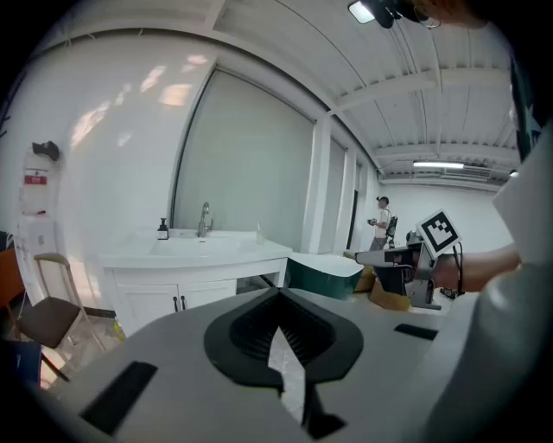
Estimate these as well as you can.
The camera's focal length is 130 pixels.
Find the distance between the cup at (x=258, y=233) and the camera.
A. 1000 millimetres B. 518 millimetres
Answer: A
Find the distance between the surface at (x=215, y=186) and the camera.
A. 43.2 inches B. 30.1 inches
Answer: A
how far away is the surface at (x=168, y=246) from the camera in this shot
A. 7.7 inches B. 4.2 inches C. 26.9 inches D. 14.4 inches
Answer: C
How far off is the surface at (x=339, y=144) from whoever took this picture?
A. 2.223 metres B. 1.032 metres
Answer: A
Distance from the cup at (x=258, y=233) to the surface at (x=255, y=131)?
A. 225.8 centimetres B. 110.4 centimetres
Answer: B
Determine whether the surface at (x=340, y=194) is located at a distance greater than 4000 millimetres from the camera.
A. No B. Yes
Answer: A
